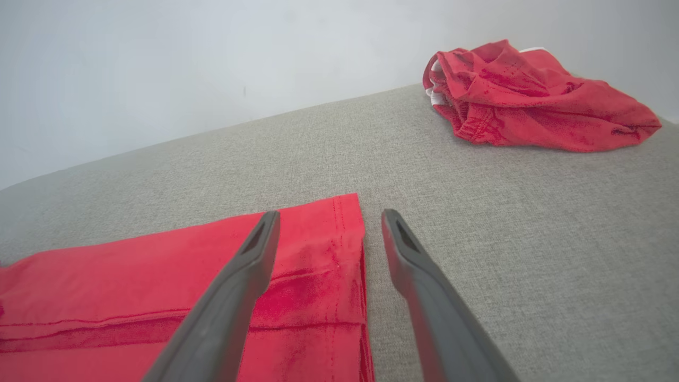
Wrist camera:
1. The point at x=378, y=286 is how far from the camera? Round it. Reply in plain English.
That's 15cm.
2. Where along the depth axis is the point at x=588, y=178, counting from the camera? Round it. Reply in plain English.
I'd estimate 18cm.
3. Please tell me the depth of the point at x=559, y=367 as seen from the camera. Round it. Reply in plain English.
Depth: 11cm.
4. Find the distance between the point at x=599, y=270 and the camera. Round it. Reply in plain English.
About 13cm from the camera.
